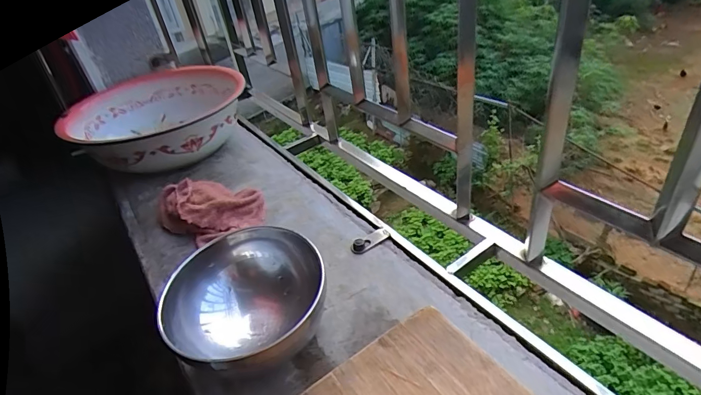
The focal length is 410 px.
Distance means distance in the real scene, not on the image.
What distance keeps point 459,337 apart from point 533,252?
0.469 feet

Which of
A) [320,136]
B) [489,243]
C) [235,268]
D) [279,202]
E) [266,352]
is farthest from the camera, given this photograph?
[320,136]

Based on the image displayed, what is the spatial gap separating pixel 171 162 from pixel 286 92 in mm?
335

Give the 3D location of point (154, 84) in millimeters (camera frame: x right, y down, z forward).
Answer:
(-424, -243, 878)

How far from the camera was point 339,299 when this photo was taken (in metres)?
0.47

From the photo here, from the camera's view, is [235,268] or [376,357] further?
[235,268]

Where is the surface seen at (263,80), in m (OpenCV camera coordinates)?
(-0.208, -0.278, 0.967)

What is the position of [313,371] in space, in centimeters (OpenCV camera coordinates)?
(-3.6, 16.9, 39.6)

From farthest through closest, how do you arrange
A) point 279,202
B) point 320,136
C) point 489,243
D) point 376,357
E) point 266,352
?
point 320,136, point 279,202, point 489,243, point 376,357, point 266,352

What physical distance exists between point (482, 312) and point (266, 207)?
33.9 centimetres

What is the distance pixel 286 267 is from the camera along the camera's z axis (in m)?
0.45

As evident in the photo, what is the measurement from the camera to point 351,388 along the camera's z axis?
0.35 metres

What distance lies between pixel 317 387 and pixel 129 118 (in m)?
0.75

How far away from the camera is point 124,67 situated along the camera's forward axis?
2.778ft

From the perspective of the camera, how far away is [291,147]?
78.2 centimetres

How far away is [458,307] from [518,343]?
0.222ft

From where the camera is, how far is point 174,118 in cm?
91.1

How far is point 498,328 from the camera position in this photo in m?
0.41

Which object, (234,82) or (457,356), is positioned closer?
(457,356)

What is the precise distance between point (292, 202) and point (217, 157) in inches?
9.26

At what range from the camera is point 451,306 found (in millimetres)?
436

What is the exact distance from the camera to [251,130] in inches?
34.15

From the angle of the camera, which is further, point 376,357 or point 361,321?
point 361,321
